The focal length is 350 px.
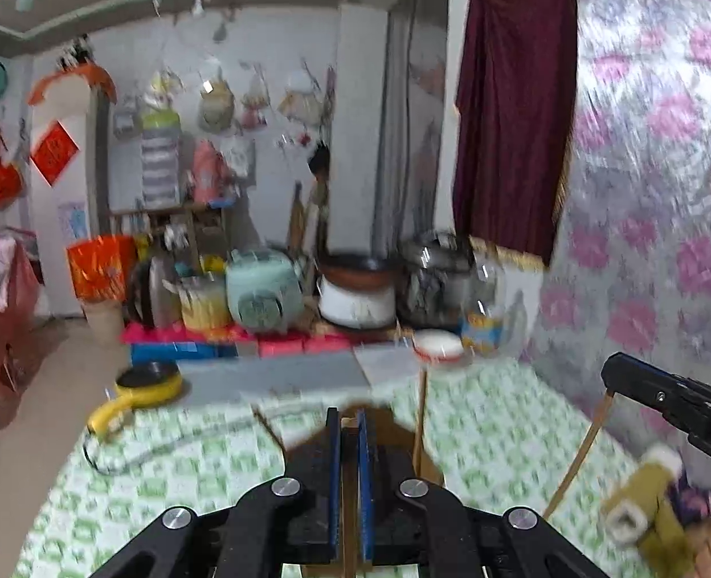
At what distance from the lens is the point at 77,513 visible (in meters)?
0.288

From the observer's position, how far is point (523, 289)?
3.042ft

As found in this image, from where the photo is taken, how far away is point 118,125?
1.849m

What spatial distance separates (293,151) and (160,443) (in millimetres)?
2170

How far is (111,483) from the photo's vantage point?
36.2 centimetres

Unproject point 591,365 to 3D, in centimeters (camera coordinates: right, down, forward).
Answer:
(52.8, 15.4, 64.2)

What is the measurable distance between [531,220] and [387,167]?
1657 millimetres

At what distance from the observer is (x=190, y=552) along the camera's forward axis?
0.168 feet

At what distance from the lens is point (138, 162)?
201.0 cm

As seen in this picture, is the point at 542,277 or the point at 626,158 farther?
the point at 542,277

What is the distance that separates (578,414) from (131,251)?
6.997ft

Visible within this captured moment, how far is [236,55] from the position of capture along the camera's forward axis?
6.357ft

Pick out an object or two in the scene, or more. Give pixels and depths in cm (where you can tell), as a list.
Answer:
- yellow pan (142,390): 57.7 cm
- white bowl (438,345): 81.3 cm
- green-patterned tablecloth (177,489): 38.3 cm
- yellow-green roll (644,507)
- brown cardboard box (402,433): 32.4 cm
- floral wall (690,199)

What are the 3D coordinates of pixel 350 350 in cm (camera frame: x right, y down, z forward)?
(-1.2, 16.0, 90.2)

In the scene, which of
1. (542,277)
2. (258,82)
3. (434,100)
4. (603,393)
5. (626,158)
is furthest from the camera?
(434,100)

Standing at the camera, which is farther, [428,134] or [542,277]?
[428,134]

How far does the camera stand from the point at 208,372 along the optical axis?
0.752 m

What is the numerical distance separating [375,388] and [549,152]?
675mm
